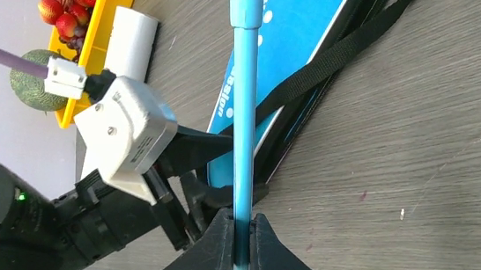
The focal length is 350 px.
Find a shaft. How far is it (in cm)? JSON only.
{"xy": [245, 98], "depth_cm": 10.1}
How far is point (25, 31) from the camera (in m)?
0.83
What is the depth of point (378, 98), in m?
0.28
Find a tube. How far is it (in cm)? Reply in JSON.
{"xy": [129, 40], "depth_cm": 52.4}
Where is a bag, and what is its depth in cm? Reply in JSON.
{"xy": [309, 3], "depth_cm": 29.8}
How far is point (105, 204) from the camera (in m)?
0.24
